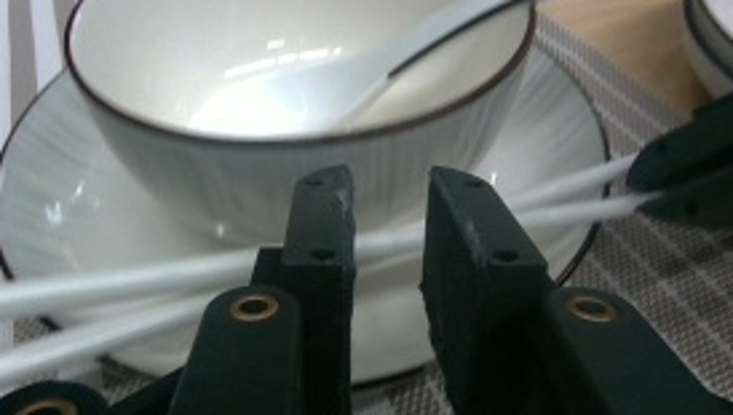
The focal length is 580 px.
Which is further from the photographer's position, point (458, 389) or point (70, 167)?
point (70, 167)

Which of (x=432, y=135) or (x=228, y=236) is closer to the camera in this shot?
(x=432, y=135)

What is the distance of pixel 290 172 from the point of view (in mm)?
111

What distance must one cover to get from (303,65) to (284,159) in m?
0.089

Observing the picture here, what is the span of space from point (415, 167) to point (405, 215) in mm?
11

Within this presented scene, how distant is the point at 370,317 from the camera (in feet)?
0.508

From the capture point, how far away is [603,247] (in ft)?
0.599

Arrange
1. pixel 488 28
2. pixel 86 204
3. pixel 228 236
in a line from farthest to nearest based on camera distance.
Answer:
1. pixel 86 204
2. pixel 488 28
3. pixel 228 236

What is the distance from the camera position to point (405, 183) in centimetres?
12.2

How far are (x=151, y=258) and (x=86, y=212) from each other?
0.090ft

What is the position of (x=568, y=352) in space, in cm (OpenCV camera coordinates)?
(2.2, 1.6, 6.4)

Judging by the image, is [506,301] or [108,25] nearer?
[506,301]

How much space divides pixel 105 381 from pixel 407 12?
0.138m

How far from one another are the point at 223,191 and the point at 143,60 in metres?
0.066

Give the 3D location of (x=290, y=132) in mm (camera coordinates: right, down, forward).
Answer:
(-23, -22, 169)

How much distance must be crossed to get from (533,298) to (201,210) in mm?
77

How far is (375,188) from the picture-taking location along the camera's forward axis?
120 millimetres

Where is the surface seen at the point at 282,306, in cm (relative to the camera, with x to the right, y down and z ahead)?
(-1.0, 1.2, 6.9)

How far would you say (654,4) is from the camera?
0.944 ft

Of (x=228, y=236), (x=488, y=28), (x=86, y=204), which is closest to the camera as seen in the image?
(x=228, y=236)

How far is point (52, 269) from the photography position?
0.150 meters

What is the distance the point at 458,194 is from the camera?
3.59 inches

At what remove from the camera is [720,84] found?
19.7cm
